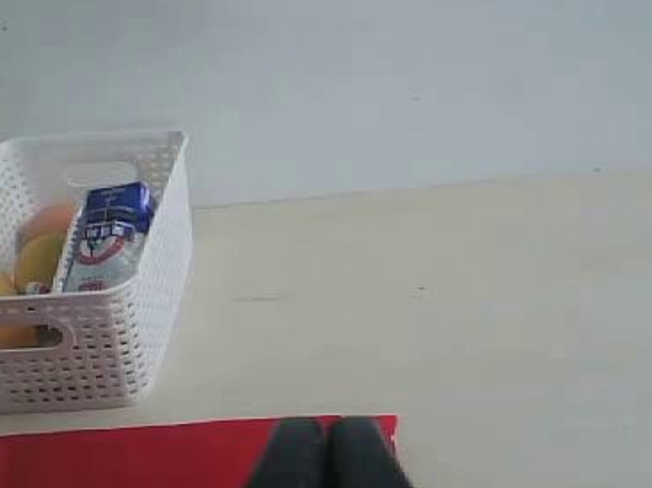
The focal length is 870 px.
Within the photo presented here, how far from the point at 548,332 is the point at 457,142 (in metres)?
0.207

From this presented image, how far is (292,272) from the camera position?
24.41 inches

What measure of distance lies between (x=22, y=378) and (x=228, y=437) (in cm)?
12.8

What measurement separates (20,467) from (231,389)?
0.402 ft

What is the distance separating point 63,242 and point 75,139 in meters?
0.105

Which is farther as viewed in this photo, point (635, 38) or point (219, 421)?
point (635, 38)

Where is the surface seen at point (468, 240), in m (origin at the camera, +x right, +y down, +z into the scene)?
(0.103, -0.003, 0.638)

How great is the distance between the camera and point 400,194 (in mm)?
705

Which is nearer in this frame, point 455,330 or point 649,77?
point 455,330

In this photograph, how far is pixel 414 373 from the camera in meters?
0.517

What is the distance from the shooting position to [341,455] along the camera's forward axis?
10.2cm

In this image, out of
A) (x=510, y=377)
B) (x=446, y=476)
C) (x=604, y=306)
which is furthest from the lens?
(x=604, y=306)

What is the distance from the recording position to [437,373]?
516mm

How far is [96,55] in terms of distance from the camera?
64.5 cm

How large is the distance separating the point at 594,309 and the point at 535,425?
11.4 centimetres

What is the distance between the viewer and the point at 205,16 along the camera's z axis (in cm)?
63.1

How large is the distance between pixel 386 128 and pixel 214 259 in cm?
17.0

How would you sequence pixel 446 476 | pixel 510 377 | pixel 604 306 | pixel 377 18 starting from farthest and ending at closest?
1. pixel 377 18
2. pixel 604 306
3. pixel 510 377
4. pixel 446 476

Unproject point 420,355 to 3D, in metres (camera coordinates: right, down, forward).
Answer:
(0.057, 0.068, 0.531)

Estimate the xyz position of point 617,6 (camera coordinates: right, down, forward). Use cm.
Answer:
(21.0, -17.2, 63.6)

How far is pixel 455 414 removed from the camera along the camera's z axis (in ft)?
1.596

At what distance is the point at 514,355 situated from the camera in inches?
20.67
